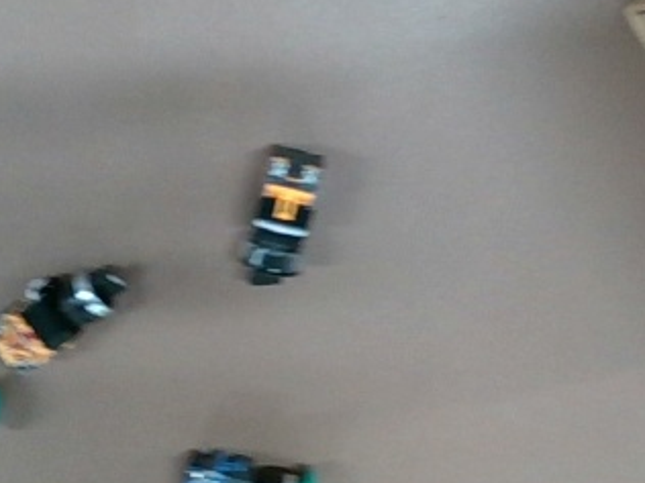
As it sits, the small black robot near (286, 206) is 3.5 centimetres tall.
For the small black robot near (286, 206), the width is 2.8 centimetres.
